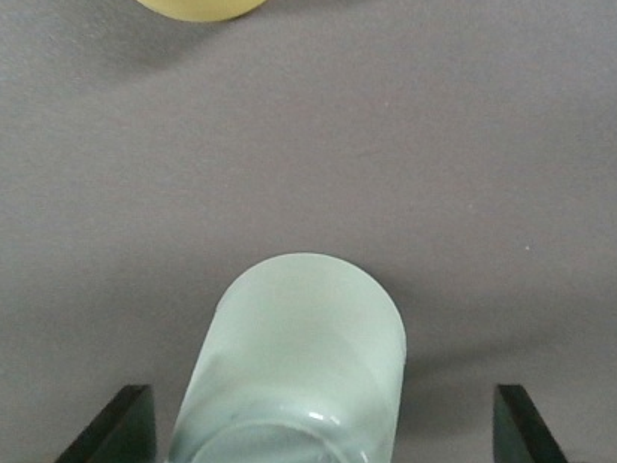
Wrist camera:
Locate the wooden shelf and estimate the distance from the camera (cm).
no wooden shelf in view
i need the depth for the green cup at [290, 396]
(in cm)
roughly 13.1 cm
